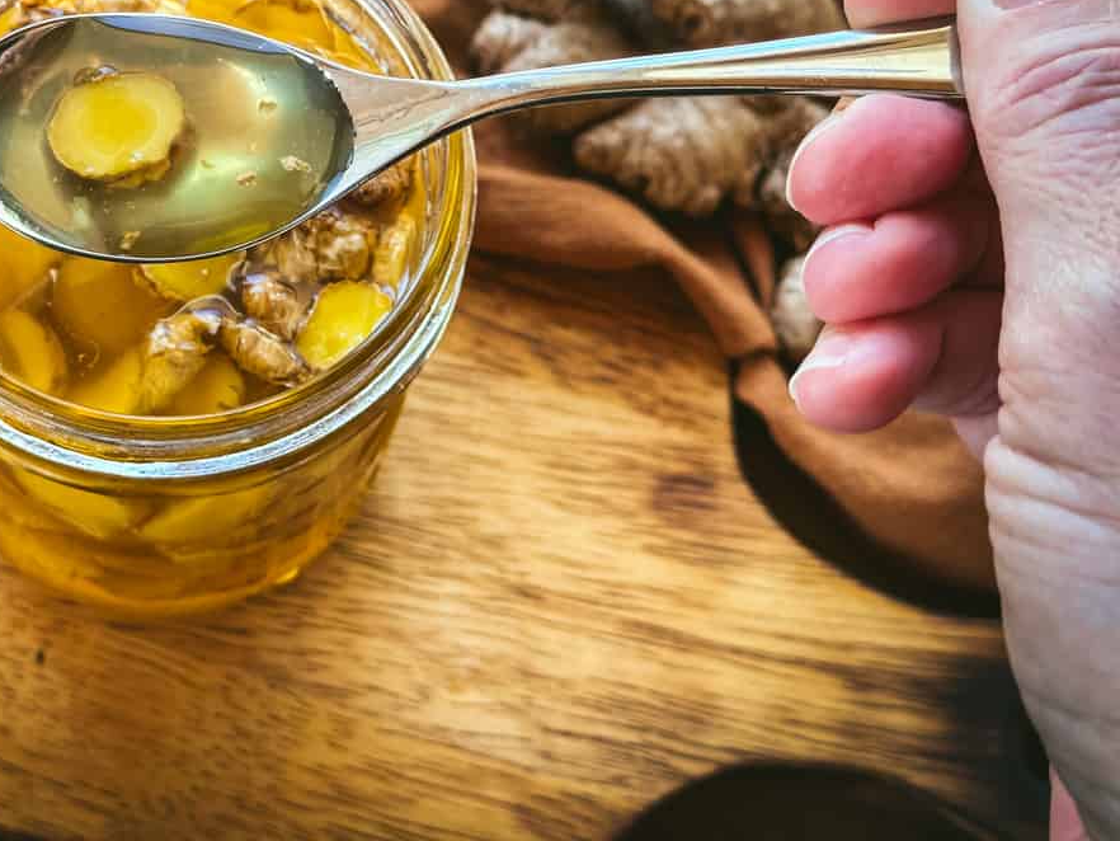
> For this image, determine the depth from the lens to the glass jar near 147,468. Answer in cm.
25cm
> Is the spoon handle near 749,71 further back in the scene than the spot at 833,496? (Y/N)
N
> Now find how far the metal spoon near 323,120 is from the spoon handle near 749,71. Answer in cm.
5cm
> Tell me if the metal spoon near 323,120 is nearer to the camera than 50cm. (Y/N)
Y
